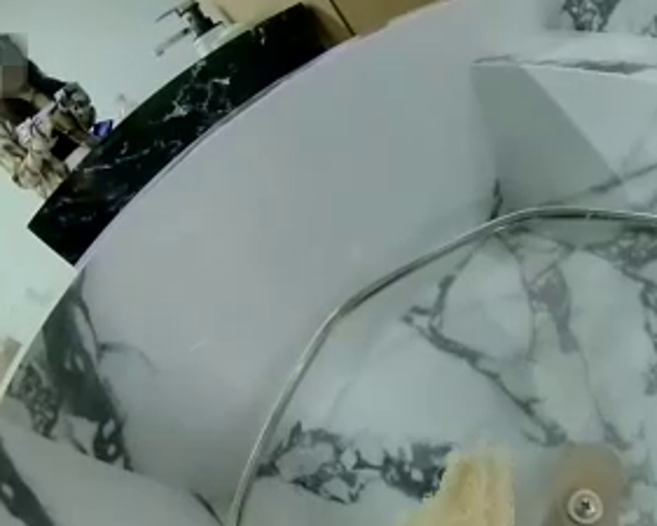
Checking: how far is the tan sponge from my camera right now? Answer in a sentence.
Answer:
In camera coordinates, the tan sponge has a depth of 8.9 centimeters.
